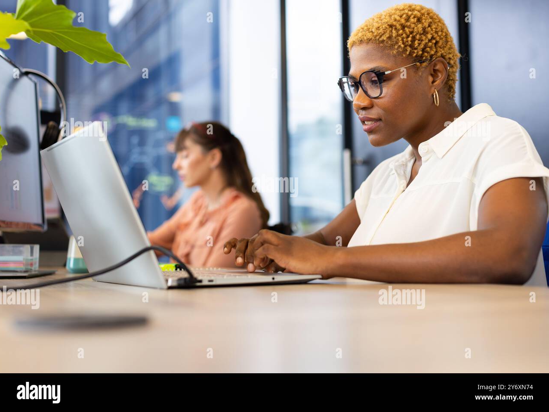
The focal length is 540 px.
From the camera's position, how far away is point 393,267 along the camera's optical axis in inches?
34.4

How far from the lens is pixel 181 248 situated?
8.89ft

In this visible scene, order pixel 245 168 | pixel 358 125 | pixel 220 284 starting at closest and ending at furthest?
pixel 220 284, pixel 245 168, pixel 358 125

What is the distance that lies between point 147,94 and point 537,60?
2.63m

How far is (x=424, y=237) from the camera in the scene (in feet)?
3.97

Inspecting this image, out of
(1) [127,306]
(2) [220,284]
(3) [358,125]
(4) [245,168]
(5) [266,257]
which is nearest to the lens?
(1) [127,306]

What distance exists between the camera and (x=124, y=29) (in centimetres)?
388

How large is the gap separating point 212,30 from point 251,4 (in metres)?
0.36

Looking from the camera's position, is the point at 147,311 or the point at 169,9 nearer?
the point at 147,311

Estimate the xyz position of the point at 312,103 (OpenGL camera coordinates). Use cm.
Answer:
(27, 73, -390)

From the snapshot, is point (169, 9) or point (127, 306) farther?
point (169, 9)

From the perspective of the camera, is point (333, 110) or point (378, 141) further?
point (333, 110)

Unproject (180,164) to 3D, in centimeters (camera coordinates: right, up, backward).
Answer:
(-49, 22, -284)

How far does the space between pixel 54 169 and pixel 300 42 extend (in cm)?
326

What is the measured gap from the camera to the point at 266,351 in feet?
1.18

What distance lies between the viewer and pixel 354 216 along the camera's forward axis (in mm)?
1624

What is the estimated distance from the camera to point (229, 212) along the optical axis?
256 centimetres

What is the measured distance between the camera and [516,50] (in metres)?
2.43

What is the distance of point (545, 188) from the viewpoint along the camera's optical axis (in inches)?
39.2

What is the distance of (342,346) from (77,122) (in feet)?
11.3

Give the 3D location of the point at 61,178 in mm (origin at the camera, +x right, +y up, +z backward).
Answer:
(-371, 47, -943)

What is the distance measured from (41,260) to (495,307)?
155 cm

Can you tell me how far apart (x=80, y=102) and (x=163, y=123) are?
0.59 meters
